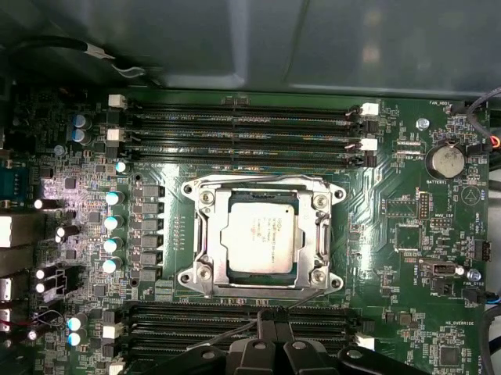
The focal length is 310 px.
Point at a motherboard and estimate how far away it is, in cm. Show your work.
Pixel: (197, 210)
Edge pixels: (245, 93), (245, 323)
Span in the image = 323 - 93 = 230 px
Physical span: about 14.2 cm
Depth = focal length * physical span / span in the image = 310 * 14.2 / 230 = 19.1 cm
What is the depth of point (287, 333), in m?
0.118
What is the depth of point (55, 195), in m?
0.195
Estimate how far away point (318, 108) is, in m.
0.193
